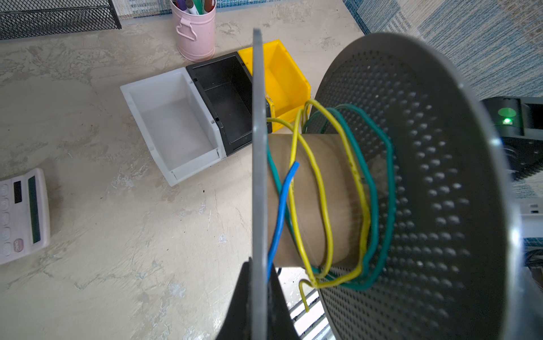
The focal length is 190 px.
Estimate the real-world distance between the point at (x=214, y=138) and the point at (x=50, y=176).
Answer:
29.6 cm
what depth is the point at (x=286, y=23) at
Answer:
60.8 cm
Length of the straight line joining the point at (x=311, y=47) and the point at (x=104, y=185)?
Answer:
64.9 cm
Guess how far the point at (x=104, y=185) is from the lens.
Answer:
35.8 cm
Estimate the camera's range to the point at (x=311, y=47).
Answer:
60.8 cm
What's the as-the-crow-flies distance from the point at (x=43, y=240) to the point at (x=89, y=57)?
Answer:
35.8 cm
The point at (x=214, y=138) — depth?
Answer:
37.8 cm
